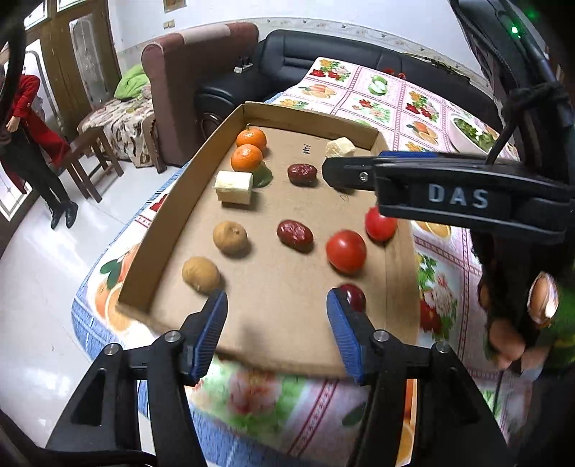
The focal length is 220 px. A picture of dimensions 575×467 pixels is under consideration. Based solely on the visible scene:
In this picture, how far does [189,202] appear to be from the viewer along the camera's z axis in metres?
0.206

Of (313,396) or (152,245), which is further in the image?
(152,245)

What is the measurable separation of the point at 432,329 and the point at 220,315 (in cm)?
18.6

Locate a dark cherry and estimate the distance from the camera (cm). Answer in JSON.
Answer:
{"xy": [354, 297], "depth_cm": 14.6}

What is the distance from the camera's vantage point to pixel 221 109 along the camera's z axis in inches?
44.57

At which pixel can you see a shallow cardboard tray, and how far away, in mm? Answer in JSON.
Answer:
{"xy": [172, 223], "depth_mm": 182}

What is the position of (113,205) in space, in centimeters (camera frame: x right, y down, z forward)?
(-117.4, -21.7, 127.5)

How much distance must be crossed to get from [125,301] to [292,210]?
168 mm

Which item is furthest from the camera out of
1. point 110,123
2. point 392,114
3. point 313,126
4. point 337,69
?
point 110,123

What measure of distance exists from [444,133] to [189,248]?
0.564m

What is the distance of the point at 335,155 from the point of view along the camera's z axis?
25.4cm

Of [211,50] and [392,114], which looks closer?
[392,114]

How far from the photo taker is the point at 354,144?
0.973ft

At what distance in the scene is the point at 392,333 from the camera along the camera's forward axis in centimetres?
14.4

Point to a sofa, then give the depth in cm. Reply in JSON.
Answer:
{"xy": [323, 50], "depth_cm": 107.2}

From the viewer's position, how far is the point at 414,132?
13.92 inches

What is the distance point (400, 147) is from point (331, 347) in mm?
336

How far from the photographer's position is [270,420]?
113 millimetres

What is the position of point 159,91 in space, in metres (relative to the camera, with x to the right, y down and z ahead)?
(-0.663, -0.819, 0.932)

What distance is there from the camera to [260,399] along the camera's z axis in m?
0.123
